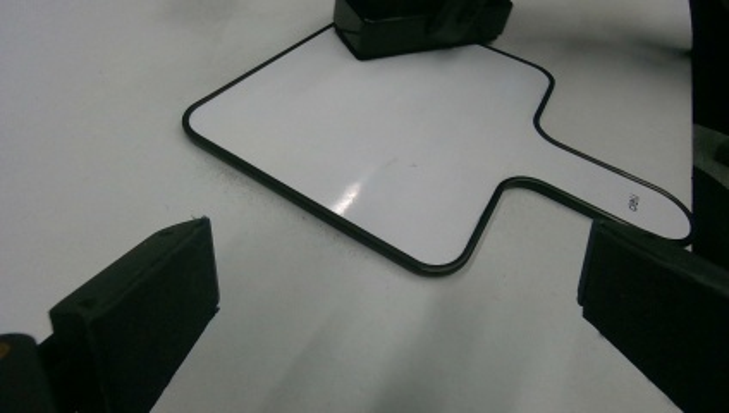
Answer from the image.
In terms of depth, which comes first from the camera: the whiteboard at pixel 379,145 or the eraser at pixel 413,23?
whiteboard
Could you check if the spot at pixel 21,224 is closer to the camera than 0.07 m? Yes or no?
No
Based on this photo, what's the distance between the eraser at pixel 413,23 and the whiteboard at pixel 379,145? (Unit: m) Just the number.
0.100
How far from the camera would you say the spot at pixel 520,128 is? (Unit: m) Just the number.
0.224
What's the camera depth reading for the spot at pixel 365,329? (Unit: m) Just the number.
0.142
